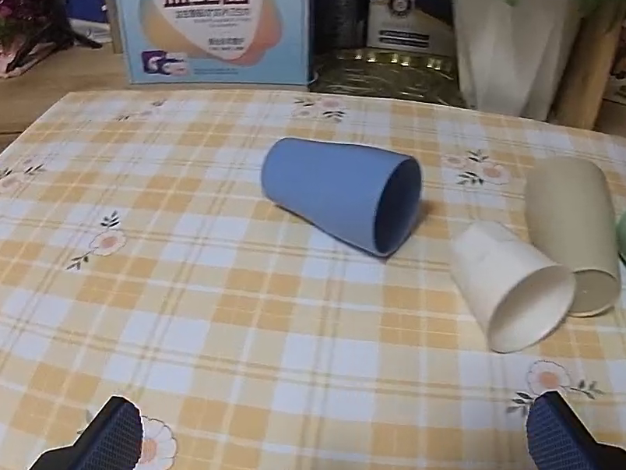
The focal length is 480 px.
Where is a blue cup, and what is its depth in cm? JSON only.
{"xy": [363, 194], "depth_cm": 30.1}
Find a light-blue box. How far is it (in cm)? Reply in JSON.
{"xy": [216, 0], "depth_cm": 55.1}
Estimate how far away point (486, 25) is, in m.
0.478
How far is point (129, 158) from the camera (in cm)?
43.4
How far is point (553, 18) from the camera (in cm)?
43.8
